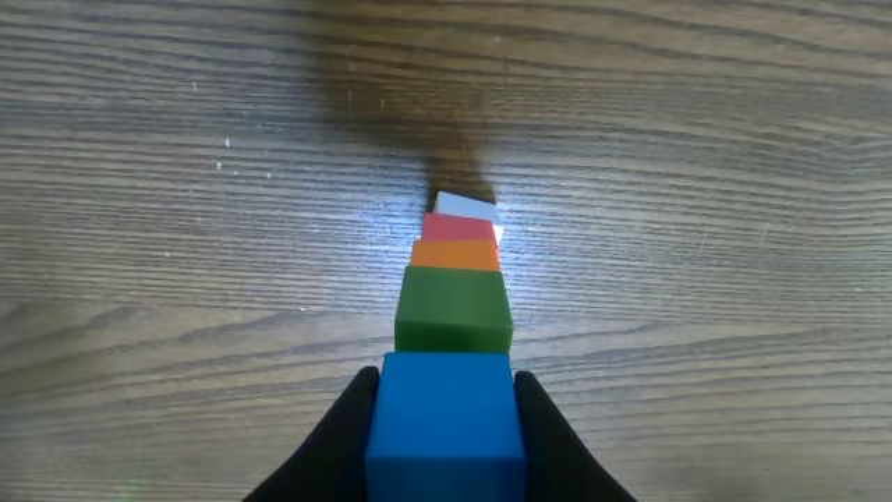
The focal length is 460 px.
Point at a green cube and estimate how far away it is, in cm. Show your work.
Position in the image: (453, 311)
Opposite edges: (398, 308), (509, 310)
Apparent size = √((509 - 398)² + (310 - 308)²) = 111 px
Actual size ≈ 2.6 cm
Distance = focal length × actual size / apparent size = 460 × 2.6 / 111 = 10.8 cm
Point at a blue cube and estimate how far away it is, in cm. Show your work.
Position in the image: (443, 451)
Opposite edges: (371, 426), (519, 426)
Apparent size = 519 - 371 = 148 px
Actual size ≈ 2.4 cm
Distance = focal length × actual size / apparent size = 460 × 2.4 / 148 = 7.5 cm
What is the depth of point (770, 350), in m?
0.23
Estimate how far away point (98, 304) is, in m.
0.22
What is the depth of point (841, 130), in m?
0.18
